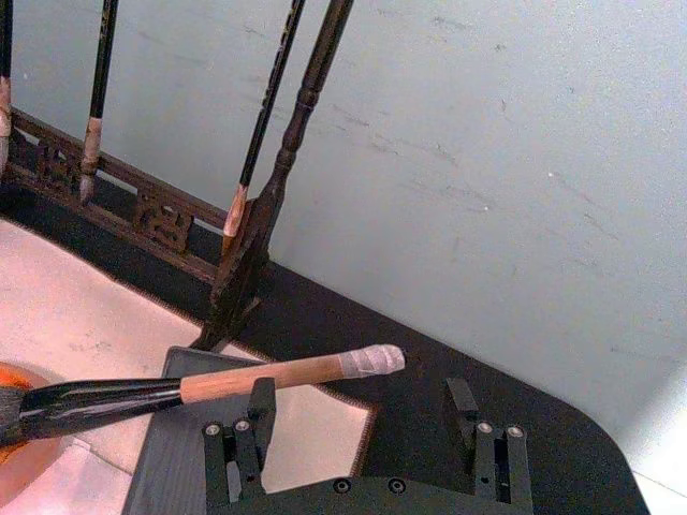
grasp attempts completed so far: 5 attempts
What's the 3D distance pixel 596,246 to the brush near 216,384 in cm? Return JSON. Answer: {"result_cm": 36.8}
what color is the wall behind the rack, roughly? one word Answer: Gray
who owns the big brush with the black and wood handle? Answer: Can't tell who owns it from the photo.
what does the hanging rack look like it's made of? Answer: It looks like dark carved wood.
Along the viewing direction, how far away is the brush near 216,384 in cm? Return JSON. Answer: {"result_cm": 21.3}
How far does pixel 262,397 sit from pixel 668,108 in cm? Return JSON. Answer: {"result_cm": 39.9}
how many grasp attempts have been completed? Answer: 5 attempts
